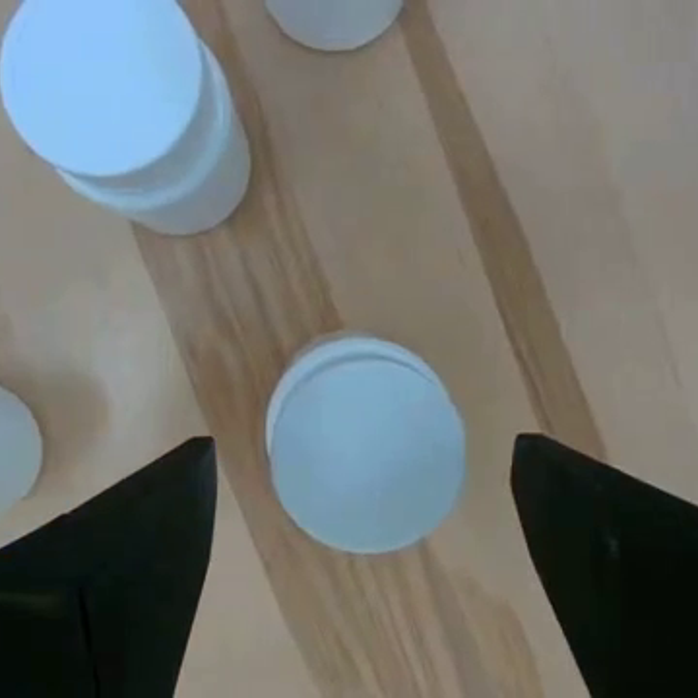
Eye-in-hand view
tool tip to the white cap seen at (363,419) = 0.8 centimeters
